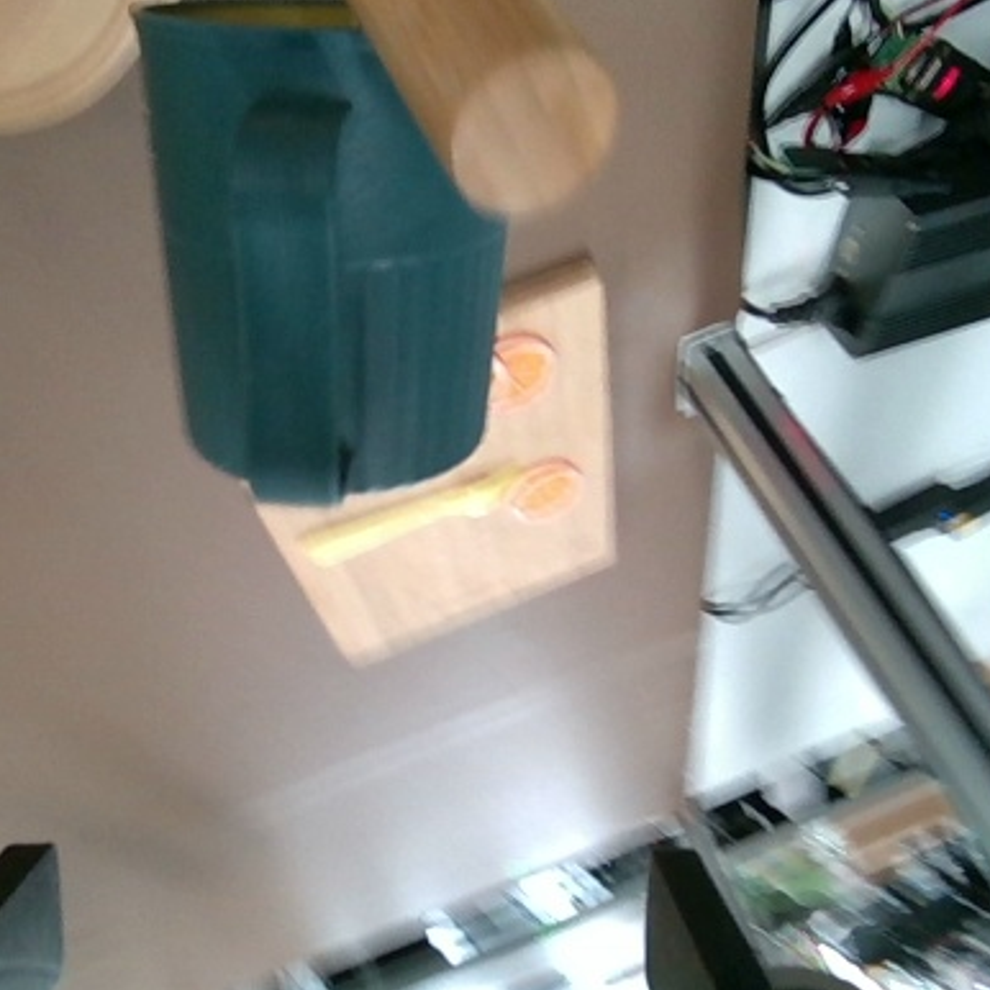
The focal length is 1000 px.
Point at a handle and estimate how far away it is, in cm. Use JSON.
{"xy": [285, 165], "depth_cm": 16.7}
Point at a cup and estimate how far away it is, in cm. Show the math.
Pixel: (337, 275)
Edges: (168, 263), (504, 223)
Span in pixels = sqrt((504 - 168)^2 + (263 - 223)^2) = 338 px
True span ≈ 6.6 cm
Depth = focal length * true span / span in pixels = 1000 * 6.6 / 338 = 19.5 cm
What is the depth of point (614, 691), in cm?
112.9
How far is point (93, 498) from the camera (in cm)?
59.2
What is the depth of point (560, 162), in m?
0.140
